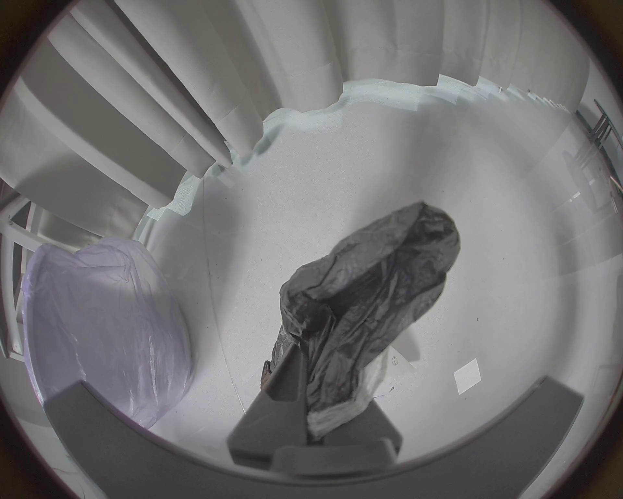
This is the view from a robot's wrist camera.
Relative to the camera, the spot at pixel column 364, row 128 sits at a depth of 27 centimeters.
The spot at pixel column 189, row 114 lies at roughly 17 centimeters from the camera.
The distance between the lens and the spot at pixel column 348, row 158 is 25 centimeters.
